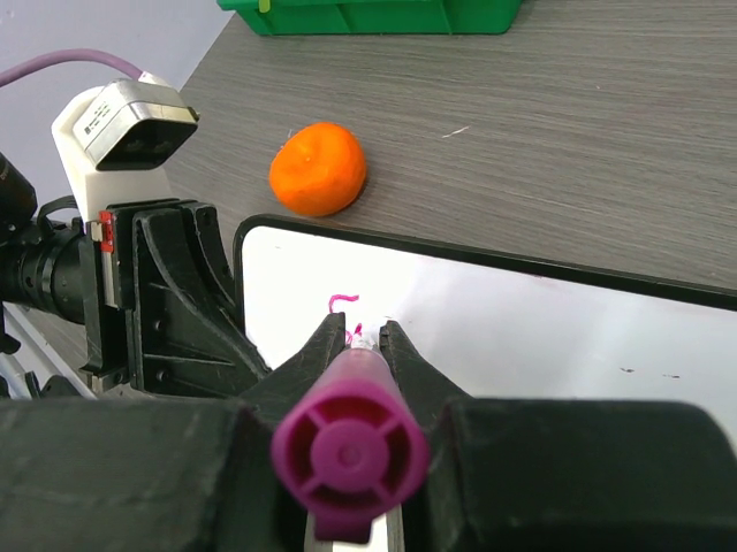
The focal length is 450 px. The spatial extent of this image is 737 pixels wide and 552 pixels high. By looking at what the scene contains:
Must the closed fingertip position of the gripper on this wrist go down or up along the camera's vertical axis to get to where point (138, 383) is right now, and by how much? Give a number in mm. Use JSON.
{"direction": "down", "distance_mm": 39}

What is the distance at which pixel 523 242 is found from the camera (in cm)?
32.3

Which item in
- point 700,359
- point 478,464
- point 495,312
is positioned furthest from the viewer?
point 495,312

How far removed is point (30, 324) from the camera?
54.3 cm

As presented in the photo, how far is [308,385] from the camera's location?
8.9 centimetres

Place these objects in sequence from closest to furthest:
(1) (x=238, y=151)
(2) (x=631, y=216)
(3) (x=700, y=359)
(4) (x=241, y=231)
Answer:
(3) (x=700, y=359) < (4) (x=241, y=231) < (2) (x=631, y=216) < (1) (x=238, y=151)

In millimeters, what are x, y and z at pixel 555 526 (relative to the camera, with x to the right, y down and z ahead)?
(12, 16, 29)

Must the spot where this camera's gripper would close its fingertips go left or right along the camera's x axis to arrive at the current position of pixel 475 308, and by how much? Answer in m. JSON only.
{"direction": "right", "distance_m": 0.043}

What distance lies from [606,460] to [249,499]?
0.03m

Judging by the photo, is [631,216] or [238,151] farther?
[238,151]

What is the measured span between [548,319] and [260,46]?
545 millimetres

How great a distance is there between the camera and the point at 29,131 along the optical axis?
537 millimetres

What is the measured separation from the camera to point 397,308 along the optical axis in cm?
19.1

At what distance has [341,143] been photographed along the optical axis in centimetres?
36.5

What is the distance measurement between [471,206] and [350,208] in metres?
0.11

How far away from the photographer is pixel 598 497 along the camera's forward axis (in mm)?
30

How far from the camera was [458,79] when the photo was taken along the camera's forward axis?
0.41m

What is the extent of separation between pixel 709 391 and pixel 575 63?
0.31m

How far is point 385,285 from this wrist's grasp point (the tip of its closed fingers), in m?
0.04

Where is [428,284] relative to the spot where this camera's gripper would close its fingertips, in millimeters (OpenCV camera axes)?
(26, -14, 32)

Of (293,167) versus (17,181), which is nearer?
(17,181)

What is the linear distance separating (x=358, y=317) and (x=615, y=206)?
0.21m

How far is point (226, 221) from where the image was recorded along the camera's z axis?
1.527ft

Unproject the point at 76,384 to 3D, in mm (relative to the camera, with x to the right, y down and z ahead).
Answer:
(-305, 114, 464)

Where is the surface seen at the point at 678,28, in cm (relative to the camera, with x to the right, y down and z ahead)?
(23.1, -18.6, 33.5)

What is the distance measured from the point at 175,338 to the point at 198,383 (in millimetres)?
27

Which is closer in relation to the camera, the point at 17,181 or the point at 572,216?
the point at 17,181
